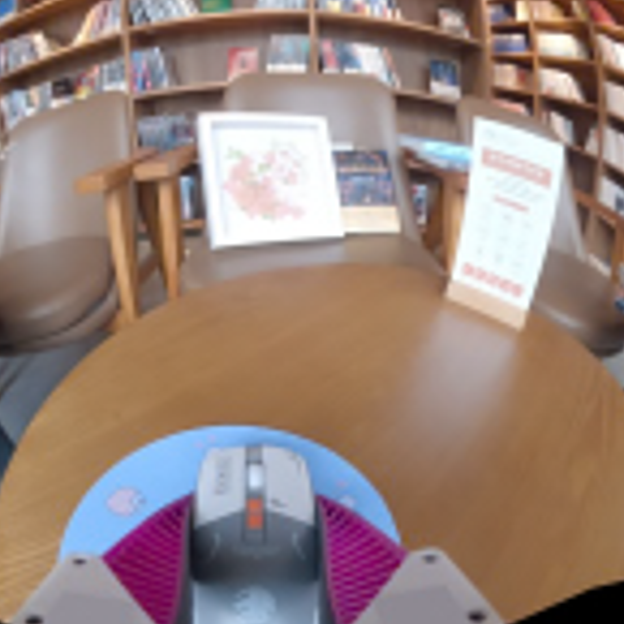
Of pixel <565, 320> and pixel <225, 299>, the one sitting further away is pixel <565, 320>.
In camera coordinates, pixel <118, 243> has a depth of 0.686 metres.
The camera sees pixel <333, 79> at a depth of 0.871 metres.
